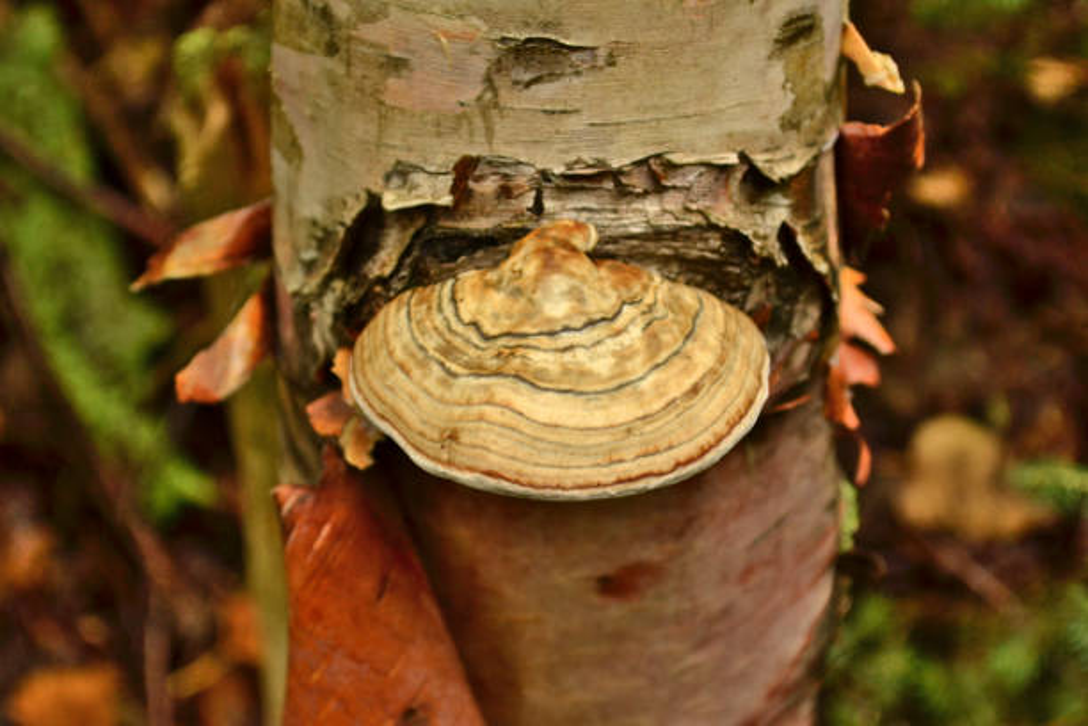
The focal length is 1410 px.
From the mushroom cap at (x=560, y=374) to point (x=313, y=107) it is 12 cm.
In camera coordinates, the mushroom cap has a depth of 39 cm.
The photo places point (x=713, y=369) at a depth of 40 cm.
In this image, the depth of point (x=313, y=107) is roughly 44 cm.
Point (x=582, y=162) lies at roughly 41 cm from the camera.
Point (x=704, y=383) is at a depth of 40 cm.
